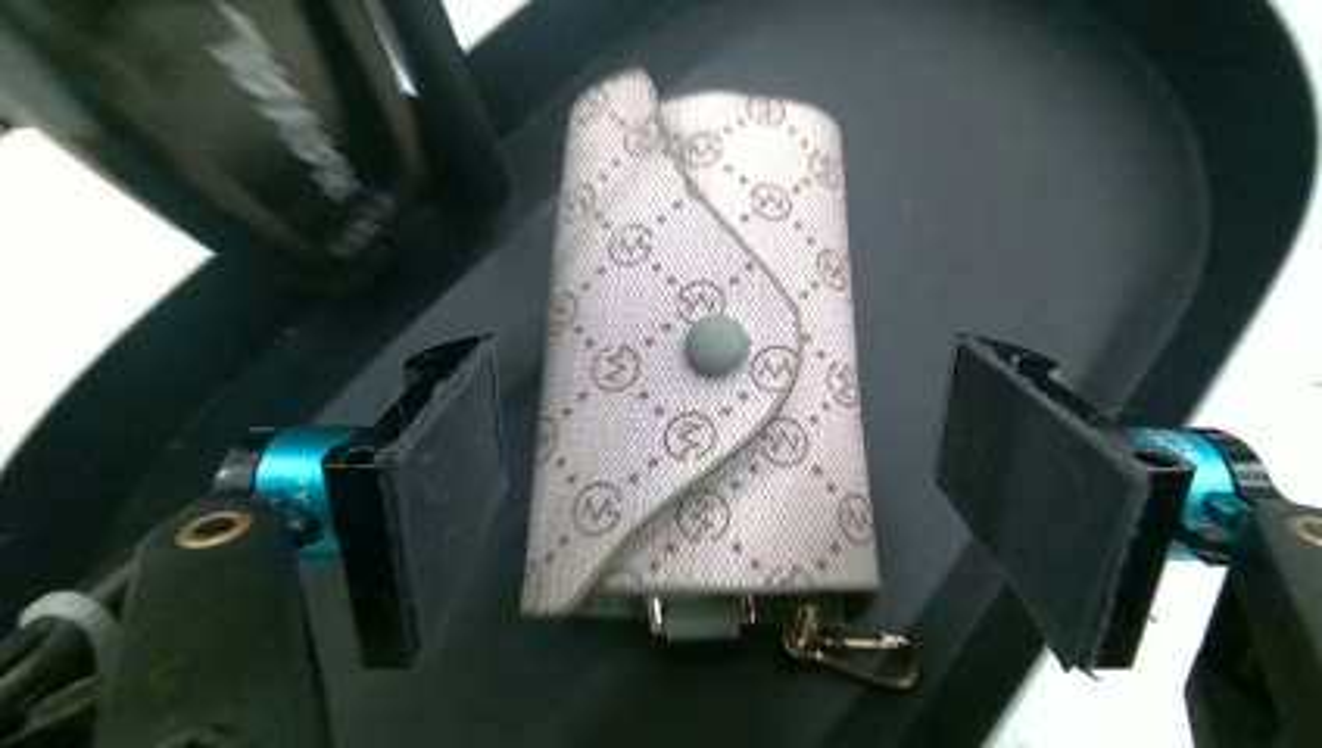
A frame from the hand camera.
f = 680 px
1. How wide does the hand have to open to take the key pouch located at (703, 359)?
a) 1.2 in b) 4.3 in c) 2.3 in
c) 2.3 in
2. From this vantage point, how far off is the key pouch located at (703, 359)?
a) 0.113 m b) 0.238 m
a) 0.113 m
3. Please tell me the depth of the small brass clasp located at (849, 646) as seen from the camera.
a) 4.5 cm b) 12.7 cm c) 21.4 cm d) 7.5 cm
b) 12.7 cm
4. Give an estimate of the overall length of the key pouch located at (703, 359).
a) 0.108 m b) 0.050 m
a) 0.108 m
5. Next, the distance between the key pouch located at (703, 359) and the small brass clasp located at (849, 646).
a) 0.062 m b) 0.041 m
a) 0.062 m
